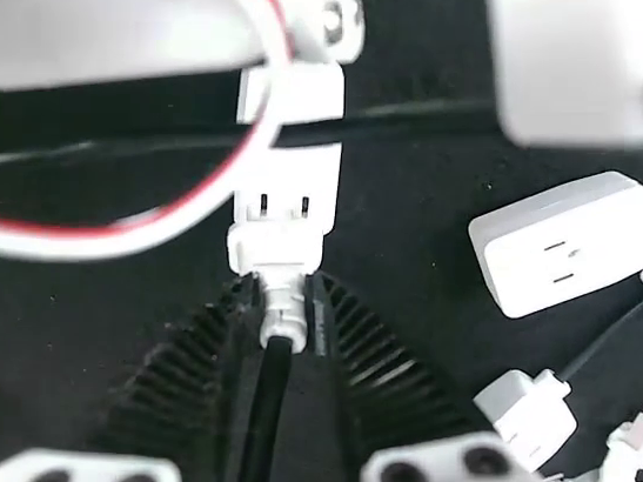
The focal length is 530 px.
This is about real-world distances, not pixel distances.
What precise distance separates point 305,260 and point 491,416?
115mm

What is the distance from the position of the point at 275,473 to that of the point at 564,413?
0.121 metres

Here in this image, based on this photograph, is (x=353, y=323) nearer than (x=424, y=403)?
No

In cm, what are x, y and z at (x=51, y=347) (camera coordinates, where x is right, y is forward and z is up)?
(-10.3, 20.4, -4.0)

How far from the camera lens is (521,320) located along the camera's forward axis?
0.635ft

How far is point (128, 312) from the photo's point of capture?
196mm

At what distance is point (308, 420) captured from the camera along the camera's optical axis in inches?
8.71

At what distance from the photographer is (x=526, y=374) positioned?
0.206 metres

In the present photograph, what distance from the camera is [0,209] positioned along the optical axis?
176 millimetres

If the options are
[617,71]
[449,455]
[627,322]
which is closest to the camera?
[449,455]

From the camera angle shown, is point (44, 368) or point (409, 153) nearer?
point (409, 153)

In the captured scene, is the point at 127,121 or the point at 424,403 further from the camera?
the point at 127,121

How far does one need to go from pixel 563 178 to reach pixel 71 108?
0.151 meters

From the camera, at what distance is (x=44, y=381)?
213 mm

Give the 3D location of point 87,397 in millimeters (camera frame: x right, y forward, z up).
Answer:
(-94, 217, -63)

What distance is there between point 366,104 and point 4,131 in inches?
4.36

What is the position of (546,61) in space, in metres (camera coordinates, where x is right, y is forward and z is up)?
(0.062, 0.148, 0.050)

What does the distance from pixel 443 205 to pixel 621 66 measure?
2.44 inches

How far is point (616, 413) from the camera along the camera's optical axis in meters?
0.215

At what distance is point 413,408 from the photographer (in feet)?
0.294

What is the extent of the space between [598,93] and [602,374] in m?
0.110

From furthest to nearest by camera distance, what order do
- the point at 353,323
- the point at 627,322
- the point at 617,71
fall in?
the point at 627,322, the point at 617,71, the point at 353,323

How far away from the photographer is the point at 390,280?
186 mm
